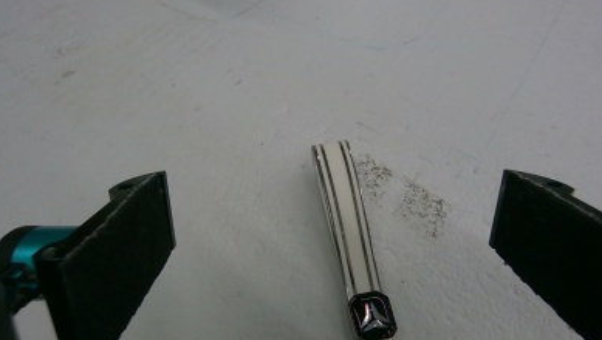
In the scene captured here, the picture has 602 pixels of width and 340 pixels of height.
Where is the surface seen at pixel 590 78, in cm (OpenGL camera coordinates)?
(17.4, 5.5, -20.4)

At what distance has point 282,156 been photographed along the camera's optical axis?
180 mm

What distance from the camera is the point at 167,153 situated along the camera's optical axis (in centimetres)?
18.5

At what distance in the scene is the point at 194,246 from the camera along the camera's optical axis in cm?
15.4

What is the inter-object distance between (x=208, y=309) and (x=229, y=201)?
5.1 cm

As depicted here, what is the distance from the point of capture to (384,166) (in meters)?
0.174

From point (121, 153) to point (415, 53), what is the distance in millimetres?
194

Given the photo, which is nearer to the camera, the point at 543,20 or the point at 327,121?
the point at 327,121

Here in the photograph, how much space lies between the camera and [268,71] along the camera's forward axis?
8.66 inches

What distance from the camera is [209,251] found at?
0.152m

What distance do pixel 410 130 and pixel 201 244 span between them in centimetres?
12.5

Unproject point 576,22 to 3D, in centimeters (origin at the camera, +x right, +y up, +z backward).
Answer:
(19.1, 10.3, -23.6)

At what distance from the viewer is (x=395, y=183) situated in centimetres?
16.8

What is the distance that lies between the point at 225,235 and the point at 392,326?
8.1 cm

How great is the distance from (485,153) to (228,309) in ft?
0.482

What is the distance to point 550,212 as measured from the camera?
0.243 feet

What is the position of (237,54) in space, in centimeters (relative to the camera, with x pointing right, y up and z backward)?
(-4.4, 8.0, -23.2)

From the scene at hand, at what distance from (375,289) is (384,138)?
85mm

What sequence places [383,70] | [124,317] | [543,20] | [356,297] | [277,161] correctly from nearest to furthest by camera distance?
[124,317] → [356,297] → [277,161] → [383,70] → [543,20]

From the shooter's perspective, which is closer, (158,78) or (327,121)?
(327,121)

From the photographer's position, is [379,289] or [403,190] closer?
[379,289]

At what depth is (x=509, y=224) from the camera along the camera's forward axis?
0.086 metres

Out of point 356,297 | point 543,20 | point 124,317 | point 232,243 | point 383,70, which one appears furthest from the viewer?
point 543,20
